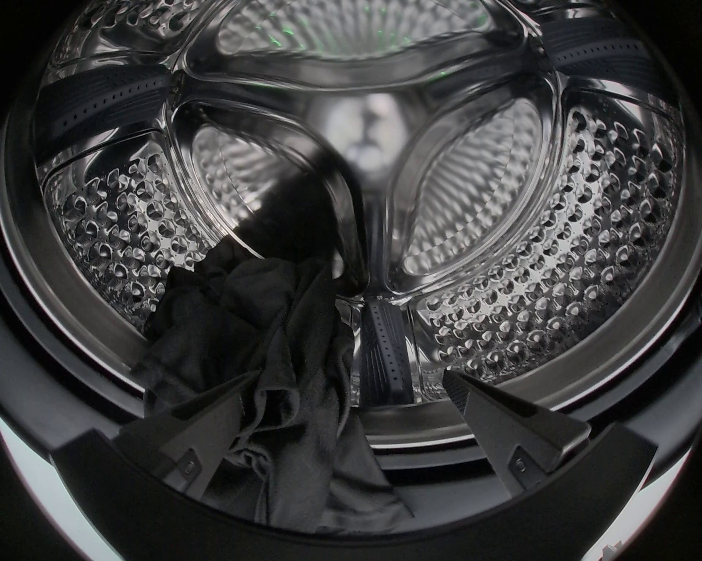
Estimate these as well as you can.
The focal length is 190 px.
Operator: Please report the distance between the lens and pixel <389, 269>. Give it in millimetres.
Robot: 285 millimetres.
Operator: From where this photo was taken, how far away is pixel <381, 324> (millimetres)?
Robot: 247 millimetres.
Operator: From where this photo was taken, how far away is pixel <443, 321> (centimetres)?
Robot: 25.8 centimetres.
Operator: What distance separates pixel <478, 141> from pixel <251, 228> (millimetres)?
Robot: 321 millimetres.
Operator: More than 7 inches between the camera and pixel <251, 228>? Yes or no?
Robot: Yes.
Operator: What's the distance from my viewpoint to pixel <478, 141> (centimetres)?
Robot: 15.2 centimetres.
